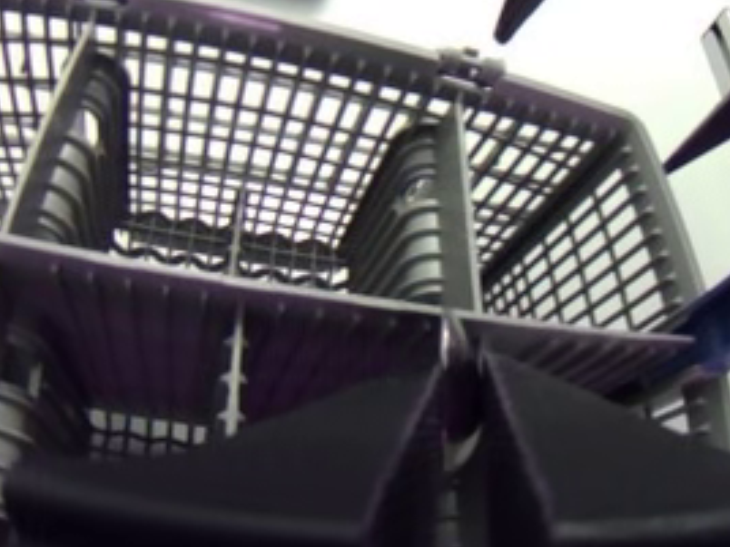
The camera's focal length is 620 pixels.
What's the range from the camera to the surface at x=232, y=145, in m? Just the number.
0.18
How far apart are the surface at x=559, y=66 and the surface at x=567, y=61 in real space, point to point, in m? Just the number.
0.01
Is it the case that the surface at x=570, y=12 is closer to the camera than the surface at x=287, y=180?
no
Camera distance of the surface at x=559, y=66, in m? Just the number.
0.36
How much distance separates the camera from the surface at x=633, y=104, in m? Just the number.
0.36
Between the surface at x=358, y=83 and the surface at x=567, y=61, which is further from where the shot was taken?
surface at x=567, y=61
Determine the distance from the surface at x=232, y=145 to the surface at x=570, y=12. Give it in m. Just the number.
0.32
